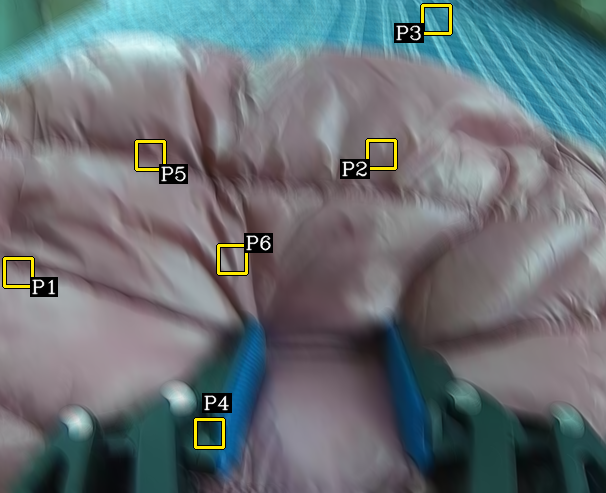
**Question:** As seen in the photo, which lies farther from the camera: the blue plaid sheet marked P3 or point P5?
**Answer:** the blue plaid sheet marked P3

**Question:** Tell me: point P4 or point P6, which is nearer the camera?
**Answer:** point P4

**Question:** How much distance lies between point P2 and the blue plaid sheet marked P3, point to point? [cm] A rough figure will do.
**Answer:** about 43 cm

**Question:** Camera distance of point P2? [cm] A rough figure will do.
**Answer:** about 13 cm

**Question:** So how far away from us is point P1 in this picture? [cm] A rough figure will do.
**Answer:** about 12 cm

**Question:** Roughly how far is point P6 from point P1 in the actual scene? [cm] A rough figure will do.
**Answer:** about 10 cm

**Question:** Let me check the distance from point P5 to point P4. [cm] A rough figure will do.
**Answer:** about 11 cm

